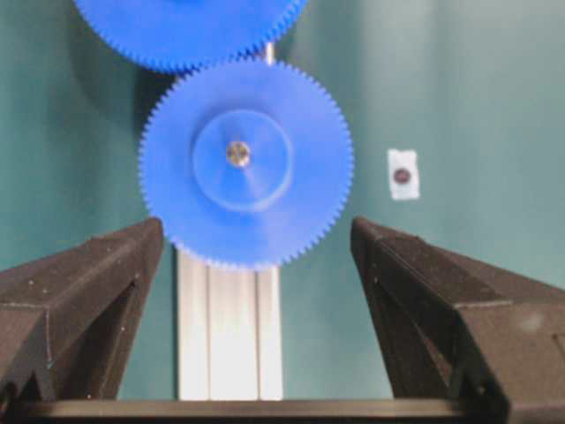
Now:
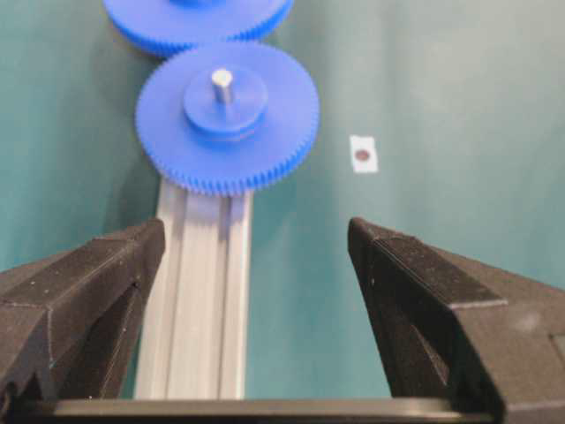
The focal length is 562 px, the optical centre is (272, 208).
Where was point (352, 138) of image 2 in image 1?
[390, 153]
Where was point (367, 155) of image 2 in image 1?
[408, 176]
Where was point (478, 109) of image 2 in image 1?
[542, 105]
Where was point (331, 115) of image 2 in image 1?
[365, 121]
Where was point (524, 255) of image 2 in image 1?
out of view
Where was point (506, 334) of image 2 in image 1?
on the gripper
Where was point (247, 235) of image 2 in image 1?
[278, 298]
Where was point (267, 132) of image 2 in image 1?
[295, 199]
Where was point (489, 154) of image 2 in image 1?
[548, 169]
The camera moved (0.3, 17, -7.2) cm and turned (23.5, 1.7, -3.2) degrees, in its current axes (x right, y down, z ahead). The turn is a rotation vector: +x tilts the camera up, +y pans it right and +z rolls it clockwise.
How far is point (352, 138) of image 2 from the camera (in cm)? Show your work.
In image 1: (390, 153)
Lens distortion: small
Corrected for the turn = (390, 153) rotated by (-23.5, -1.7, 3.2) degrees = (374, 396)
Shift in y = 396 - 138 = 258 px
Pixels from centre = 396 - 208 = 188 px
Depth = (focal length · move down - pixels from centre · move ahead) / shift = (562 · 17 - 188 · (-7.2)) / 258 = (9554 - (-1353.6)) / 258 = 10907.6 / 258 = 42.3 cm
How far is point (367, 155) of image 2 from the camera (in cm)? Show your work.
In image 1: (408, 176)
Lens distortion: small
Corrected for the turn = (408, 176) rotated by (-23.5, -1.7, 3.2) degrees = (394, 422)
Shift in y = 422 - 155 = 267 px
Pixels from centre = 422 - 208 = 214 px
Depth = (focal length · move down - pixels from centre · move ahead) / shift = (562 · 17 - 214 · (-7.2)) / 267 = (9554 - (-1540.8)) / 267 = 11094.8 / 267 = 41.6 cm
